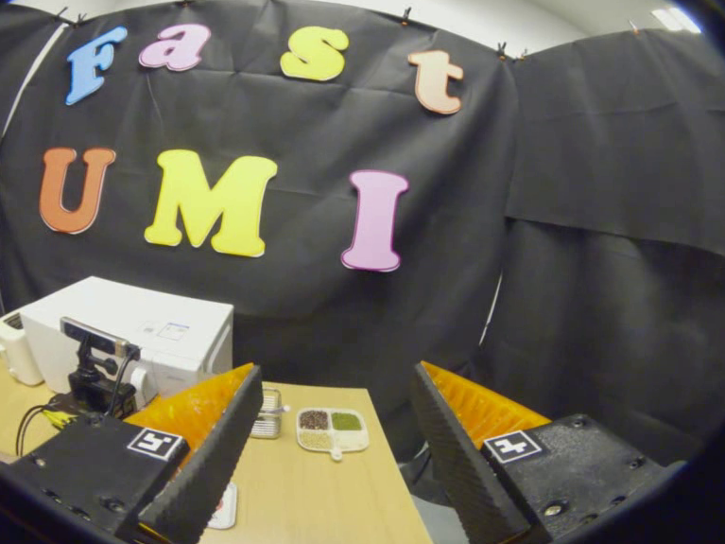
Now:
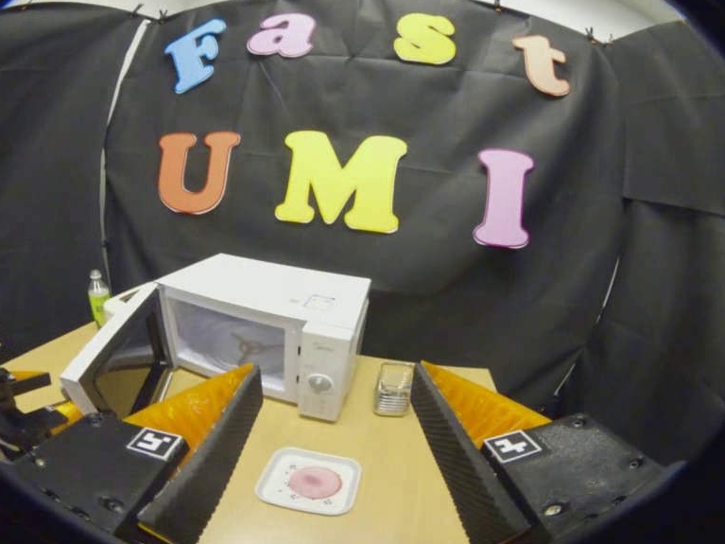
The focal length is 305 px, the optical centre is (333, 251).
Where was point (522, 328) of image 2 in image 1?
[399, 348]
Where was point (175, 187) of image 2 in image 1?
[54, 205]
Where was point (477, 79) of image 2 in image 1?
[361, 97]
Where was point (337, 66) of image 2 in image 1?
[220, 81]
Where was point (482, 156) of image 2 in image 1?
[354, 178]
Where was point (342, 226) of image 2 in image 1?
[209, 250]
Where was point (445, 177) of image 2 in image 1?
[314, 199]
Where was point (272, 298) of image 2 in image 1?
[129, 329]
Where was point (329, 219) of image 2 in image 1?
[196, 242]
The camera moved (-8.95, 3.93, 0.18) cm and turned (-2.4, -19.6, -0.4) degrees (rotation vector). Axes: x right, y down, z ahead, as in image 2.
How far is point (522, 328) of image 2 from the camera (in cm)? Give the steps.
Same point in image 1: (399, 348)
Lens distortion: too large to triangulate
Depth ≈ 78.9 cm
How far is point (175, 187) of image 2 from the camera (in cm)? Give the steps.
Same point in image 1: (54, 205)
Lens distortion: too large to triangulate
Depth ≈ 94.4 cm
